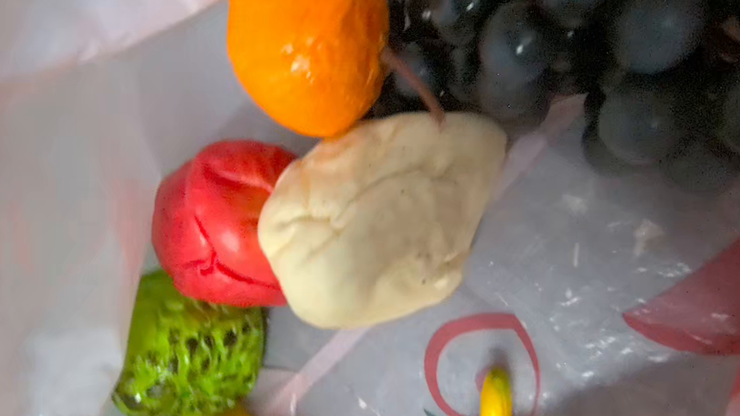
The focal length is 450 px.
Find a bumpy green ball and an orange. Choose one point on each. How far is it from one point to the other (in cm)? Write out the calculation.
Bumpy green ball: at (193, 358), depth ≈ 19.2 cm
Orange: at (308, 16), depth ≈ 12.1 cm
Difference across the image ≈ 12.3 cm
Depth difference = 19.2 − 12.1 = 7.1 cm
Straight-line distance = √(difference across the image² + depth difference²) = √(12.3² + 7.1²) = 14.2 cm
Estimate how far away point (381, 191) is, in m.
0.13
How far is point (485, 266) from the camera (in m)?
0.17
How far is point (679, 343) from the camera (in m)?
0.14
